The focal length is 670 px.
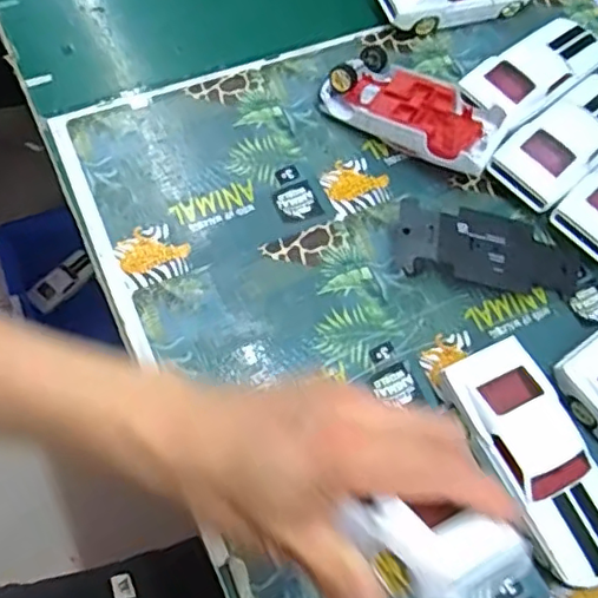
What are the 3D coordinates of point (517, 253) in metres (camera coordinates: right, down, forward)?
(0.140, -0.030, 0.427)

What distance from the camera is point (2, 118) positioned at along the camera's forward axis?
1225 mm

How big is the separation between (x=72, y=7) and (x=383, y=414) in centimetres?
40.3

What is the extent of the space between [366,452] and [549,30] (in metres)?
0.386

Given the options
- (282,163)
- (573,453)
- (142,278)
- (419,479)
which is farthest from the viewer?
(282,163)

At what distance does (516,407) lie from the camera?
0.364 meters

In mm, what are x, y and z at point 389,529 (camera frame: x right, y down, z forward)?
(36, 92, 272)

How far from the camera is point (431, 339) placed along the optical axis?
41.3 centimetres

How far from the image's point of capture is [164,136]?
1.502 feet

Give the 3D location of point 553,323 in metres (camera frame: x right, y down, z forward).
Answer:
(0.162, 0.016, 0.426)

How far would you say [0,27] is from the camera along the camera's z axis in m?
0.487

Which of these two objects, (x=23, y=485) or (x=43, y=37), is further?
(x=23, y=485)

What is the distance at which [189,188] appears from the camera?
44.2 cm

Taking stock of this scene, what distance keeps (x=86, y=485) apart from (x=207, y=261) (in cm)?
82.3

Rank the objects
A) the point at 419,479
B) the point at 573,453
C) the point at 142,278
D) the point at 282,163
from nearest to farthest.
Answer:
the point at 419,479 < the point at 573,453 < the point at 142,278 < the point at 282,163

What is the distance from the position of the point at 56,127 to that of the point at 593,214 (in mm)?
362

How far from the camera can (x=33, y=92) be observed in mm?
464

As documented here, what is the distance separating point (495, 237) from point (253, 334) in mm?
166

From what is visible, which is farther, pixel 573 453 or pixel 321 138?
pixel 321 138

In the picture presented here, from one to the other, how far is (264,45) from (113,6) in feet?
0.405

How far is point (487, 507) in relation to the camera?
0.283 m

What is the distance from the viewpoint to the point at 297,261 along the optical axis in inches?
16.83

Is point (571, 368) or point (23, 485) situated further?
point (23, 485)
